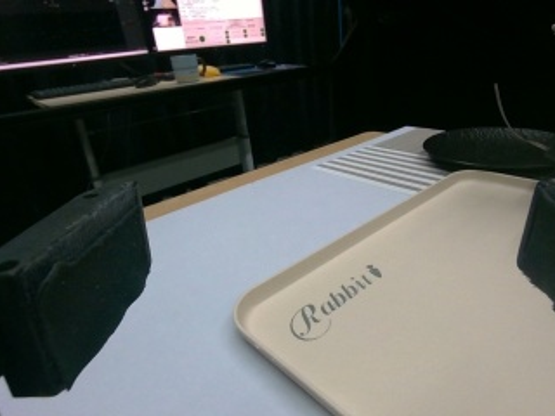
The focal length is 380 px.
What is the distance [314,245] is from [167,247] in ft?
0.52

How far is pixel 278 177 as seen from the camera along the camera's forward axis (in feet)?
1.91

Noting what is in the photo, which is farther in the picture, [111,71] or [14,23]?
[111,71]

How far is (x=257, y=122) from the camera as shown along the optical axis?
2.16 m

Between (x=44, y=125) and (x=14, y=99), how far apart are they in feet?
1.72

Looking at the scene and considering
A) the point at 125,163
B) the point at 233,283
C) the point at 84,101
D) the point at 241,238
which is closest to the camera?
the point at 233,283

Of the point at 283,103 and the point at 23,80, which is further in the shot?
the point at 283,103

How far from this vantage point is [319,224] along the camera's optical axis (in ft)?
1.38

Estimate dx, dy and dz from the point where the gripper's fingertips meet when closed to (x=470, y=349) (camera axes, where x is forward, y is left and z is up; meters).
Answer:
(0.119, -0.104, -0.088)

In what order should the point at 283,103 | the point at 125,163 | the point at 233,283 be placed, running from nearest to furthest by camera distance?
the point at 233,283
the point at 125,163
the point at 283,103

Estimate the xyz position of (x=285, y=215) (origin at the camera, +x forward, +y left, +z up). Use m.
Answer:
(0.453, -0.010, -0.009)

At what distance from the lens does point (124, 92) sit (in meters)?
1.28

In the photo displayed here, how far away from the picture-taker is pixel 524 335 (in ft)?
0.76

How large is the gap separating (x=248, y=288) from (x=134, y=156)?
5.537ft

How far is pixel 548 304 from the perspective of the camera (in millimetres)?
254

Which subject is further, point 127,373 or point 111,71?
point 111,71

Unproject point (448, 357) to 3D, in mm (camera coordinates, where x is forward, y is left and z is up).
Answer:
(227, -107, -94)

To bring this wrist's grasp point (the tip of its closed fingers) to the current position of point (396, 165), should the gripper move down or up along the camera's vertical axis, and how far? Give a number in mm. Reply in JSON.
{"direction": "up", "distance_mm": 67}

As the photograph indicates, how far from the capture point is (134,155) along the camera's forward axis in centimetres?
185.0

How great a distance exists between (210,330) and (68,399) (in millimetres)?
95

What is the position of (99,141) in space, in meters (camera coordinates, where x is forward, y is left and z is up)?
(1.741, 0.789, 0.298)

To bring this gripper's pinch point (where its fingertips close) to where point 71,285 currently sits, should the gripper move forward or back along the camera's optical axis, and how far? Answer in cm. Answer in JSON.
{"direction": "back", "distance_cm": 4.1}

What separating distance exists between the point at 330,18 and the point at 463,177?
213.1cm

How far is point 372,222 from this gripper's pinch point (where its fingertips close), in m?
0.28

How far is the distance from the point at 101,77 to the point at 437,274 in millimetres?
1646

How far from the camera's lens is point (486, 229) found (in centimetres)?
35.9

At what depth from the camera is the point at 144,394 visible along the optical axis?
0.782 feet
